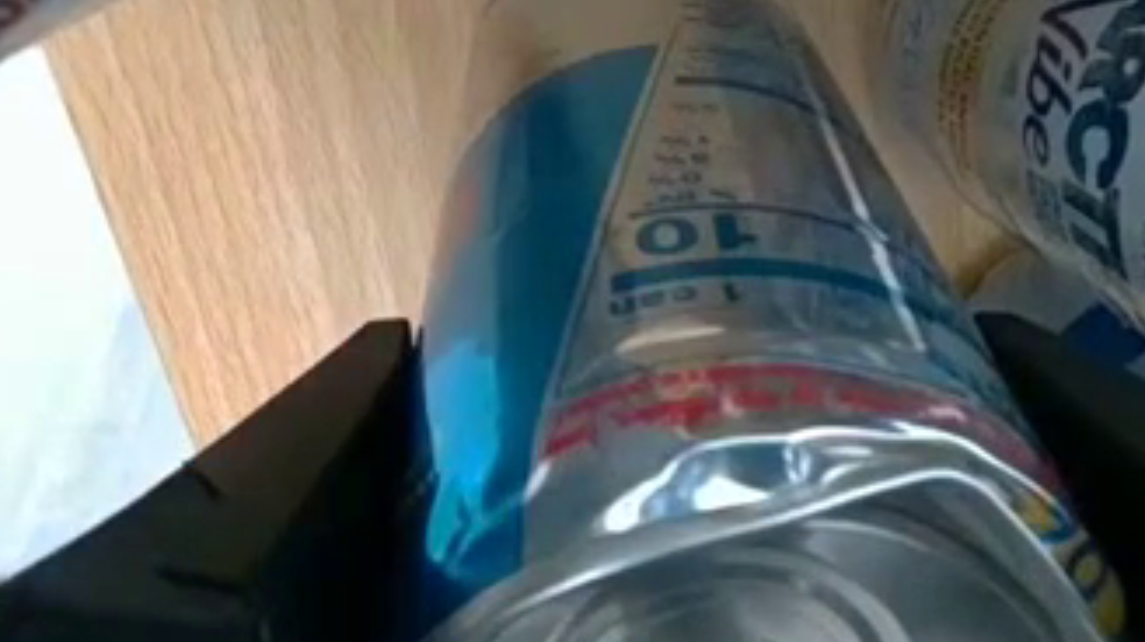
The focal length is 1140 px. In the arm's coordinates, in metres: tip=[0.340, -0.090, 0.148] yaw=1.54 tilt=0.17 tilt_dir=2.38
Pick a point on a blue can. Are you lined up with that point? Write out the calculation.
Blue can: pixel (696, 587)
Where the gripper would land: (697, 390)
Offset right in the image: about -0.009 m
Offset up in the image: about 0.004 m
Image right, in the arm's axes = (cos(yaw), sin(yaw)) = (cos(1.54), sin(1.54)) = (0.031, 1.000)
Image up, in the arm's axes = (-sin(yaw), cos(yaw)) = (-1.000, 0.031)
Move = offset right * image right + offset up * image up = -0.009 * (0.031, 1.000) + 0.004 * (-1.000, 0.031) = (-0.004, -0.009) m
Target = tip + move = (0.340, -0.090) + (-0.004, -0.009) = (0.336, -0.099) m
Length of the move = sqrt((-0.004)^2 + (-0.009)^2) = 0.010 m
Lined up (within 0.02 m)? 0.010 < 0.02, so yes
